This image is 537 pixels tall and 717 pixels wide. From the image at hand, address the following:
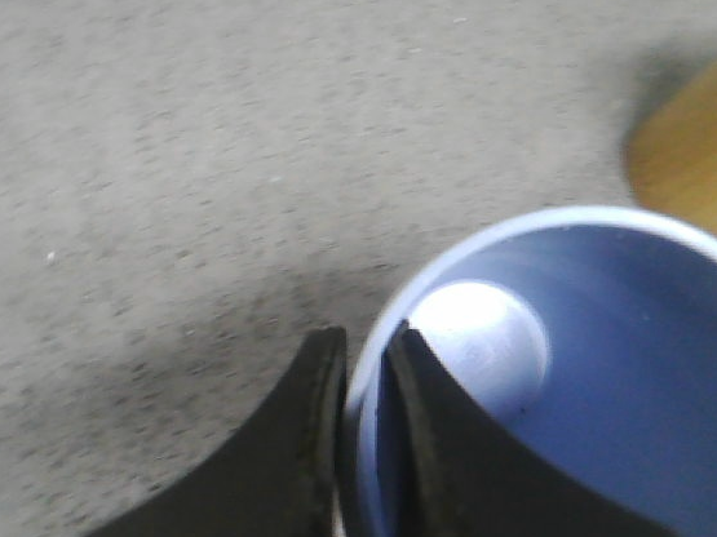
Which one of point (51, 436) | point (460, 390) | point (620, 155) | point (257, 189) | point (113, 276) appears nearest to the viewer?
point (460, 390)

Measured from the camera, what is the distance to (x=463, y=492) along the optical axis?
0.069 m

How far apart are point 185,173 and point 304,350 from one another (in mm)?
184

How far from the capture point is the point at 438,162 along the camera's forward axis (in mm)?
306

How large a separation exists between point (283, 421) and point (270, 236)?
194 mm

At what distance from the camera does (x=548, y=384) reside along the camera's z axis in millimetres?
184

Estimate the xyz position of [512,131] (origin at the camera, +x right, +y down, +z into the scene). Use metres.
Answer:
(0.079, -0.071, 0.321)

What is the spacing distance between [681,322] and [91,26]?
0.271 metres

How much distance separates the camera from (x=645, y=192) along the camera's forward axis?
1.019ft

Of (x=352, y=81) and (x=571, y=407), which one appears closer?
(x=571, y=407)

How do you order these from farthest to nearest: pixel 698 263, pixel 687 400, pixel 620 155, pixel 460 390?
pixel 620 155, pixel 687 400, pixel 698 263, pixel 460 390

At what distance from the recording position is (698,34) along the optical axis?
374 millimetres

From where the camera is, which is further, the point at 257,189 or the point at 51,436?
the point at 257,189

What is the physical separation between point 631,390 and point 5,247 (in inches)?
8.90

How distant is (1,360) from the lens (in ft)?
0.776

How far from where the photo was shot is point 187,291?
0.259 metres

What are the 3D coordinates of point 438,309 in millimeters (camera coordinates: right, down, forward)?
(24, 12, 188)

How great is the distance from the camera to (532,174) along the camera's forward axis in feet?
1.035

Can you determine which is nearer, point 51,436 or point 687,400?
point 687,400

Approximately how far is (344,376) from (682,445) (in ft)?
0.260

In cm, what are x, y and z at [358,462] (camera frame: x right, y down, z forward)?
(0.0, 3.2, 10.7)

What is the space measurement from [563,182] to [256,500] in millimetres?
284

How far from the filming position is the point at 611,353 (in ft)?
0.528
